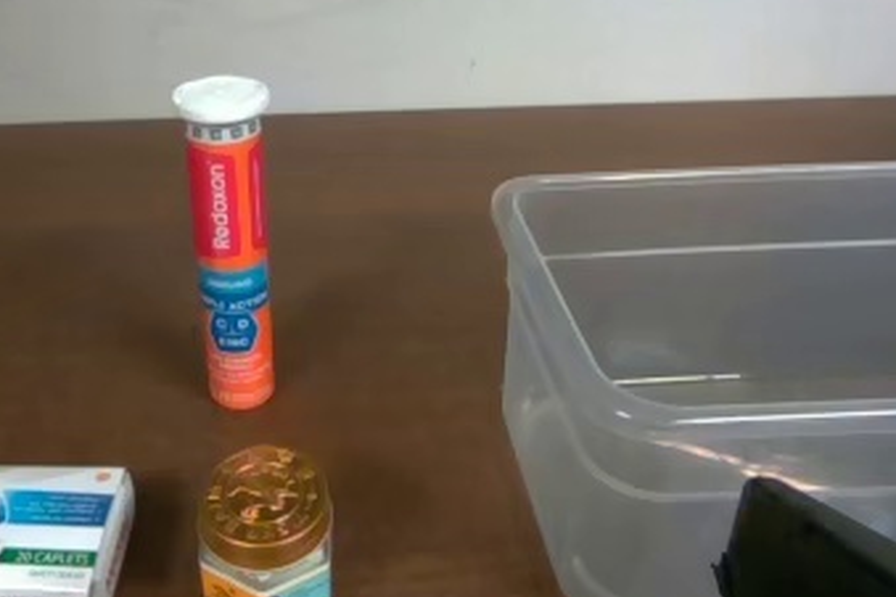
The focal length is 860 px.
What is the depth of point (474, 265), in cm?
45.0
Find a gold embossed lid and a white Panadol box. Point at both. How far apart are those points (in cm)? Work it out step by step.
Gold embossed lid: pixel (268, 516), depth ≈ 24.5 cm
White Panadol box: pixel (9, 532), depth ≈ 26.6 cm
Gap in the image plane ≈ 8.3 cm
Depth gap = 26.6 - 24.5 = 2.1 cm
Straight-line distance = √(gap in the image plane² + depth gap²) = √(8.3² + 2.1²) = 8.6 cm
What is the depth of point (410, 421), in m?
0.349
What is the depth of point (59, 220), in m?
0.495
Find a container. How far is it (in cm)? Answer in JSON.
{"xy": [865, 331], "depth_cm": 35.4}
